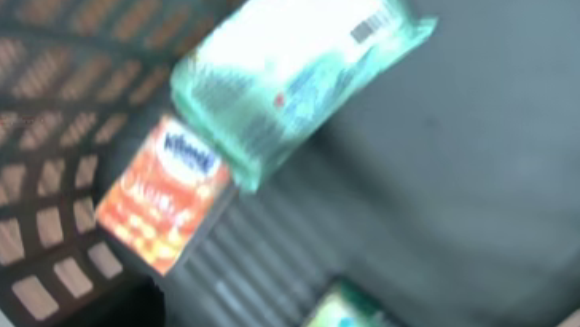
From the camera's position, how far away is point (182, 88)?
0.273m

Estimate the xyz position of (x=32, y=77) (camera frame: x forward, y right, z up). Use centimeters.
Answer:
(21.5, -9.9, 3.4)

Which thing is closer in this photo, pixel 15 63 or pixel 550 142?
pixel 15 63

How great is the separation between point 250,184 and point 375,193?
6.5 centimetres

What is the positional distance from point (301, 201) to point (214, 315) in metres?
0.086

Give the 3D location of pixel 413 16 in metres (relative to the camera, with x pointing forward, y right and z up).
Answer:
(0.253, 0.063, 0.074)

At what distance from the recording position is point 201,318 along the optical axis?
1.039 feet

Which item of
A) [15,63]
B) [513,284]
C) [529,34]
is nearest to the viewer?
[15,63]

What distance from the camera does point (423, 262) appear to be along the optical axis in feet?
0.895

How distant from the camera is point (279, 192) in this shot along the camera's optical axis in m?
0.291

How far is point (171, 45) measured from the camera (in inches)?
10.21

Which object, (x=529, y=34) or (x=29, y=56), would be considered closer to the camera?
(x=29, y=56)

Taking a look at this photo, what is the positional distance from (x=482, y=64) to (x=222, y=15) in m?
0.134

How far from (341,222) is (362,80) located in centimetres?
7.8

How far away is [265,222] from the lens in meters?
0.296

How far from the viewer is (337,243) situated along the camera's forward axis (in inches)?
11.24

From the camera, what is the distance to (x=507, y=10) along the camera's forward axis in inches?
9.46

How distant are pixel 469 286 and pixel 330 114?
0.382 ft

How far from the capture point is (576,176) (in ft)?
0.802

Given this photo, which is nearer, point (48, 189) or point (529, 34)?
point (529, 34)

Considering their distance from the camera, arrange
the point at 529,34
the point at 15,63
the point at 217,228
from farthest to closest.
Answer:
the point at 217,228 → the point at 529,34 → the point at 15,63

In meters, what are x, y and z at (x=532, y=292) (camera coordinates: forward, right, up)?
(0.258, 0.126, -0.068)

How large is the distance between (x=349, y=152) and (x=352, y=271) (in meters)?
0.066
